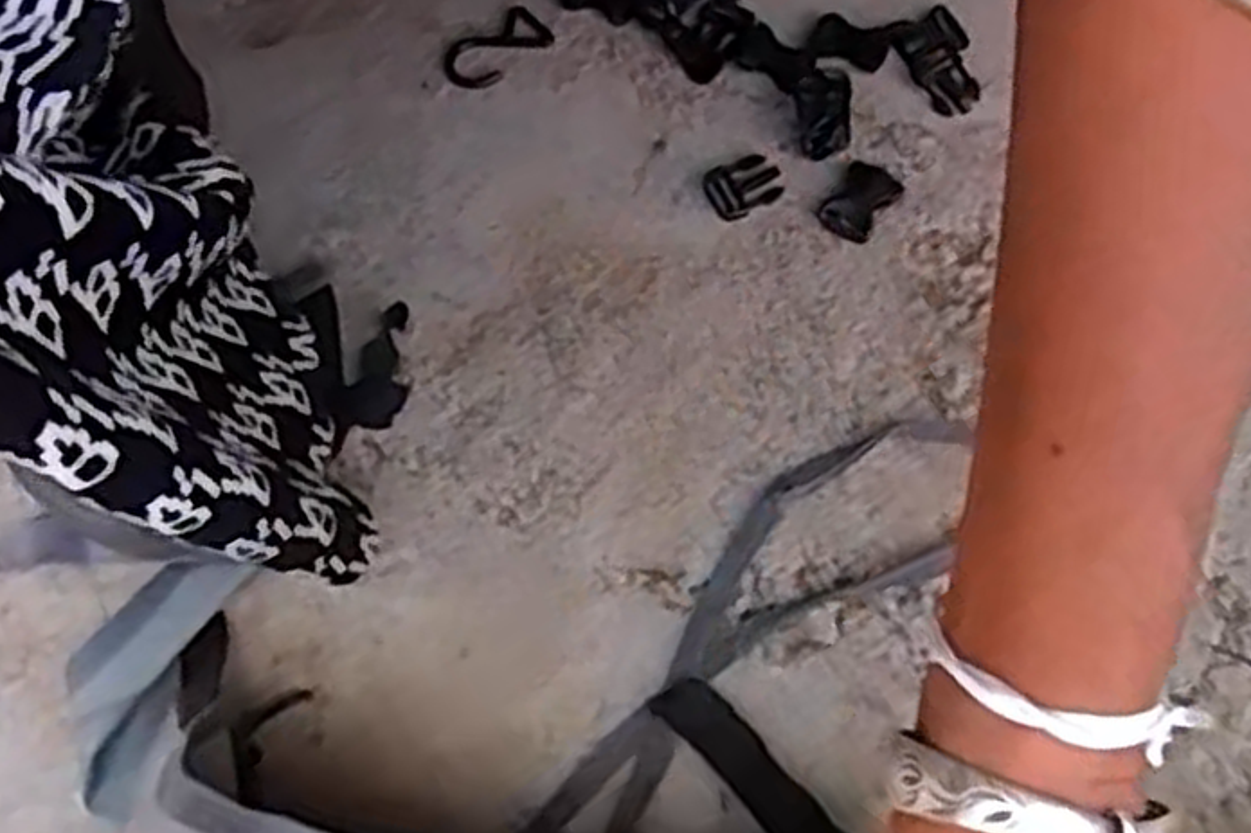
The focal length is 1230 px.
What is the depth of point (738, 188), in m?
0.557
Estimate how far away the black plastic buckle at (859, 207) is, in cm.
55.5
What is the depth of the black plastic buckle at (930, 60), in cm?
59.6
